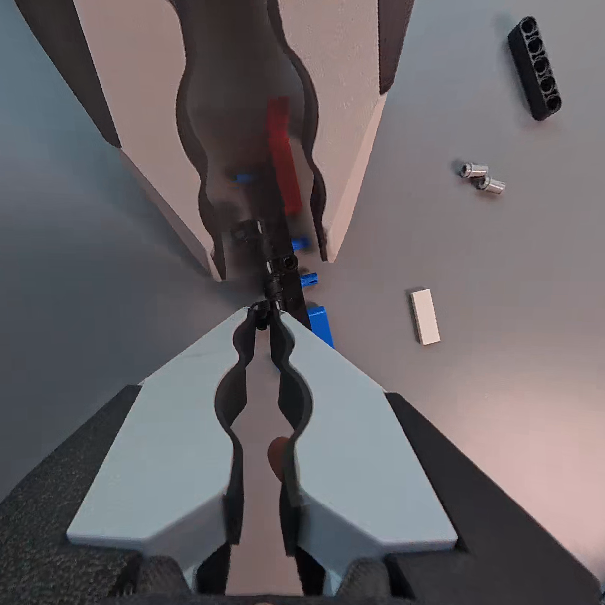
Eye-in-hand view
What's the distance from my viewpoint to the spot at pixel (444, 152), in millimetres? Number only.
189
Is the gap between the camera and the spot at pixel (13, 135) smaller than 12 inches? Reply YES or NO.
YES.
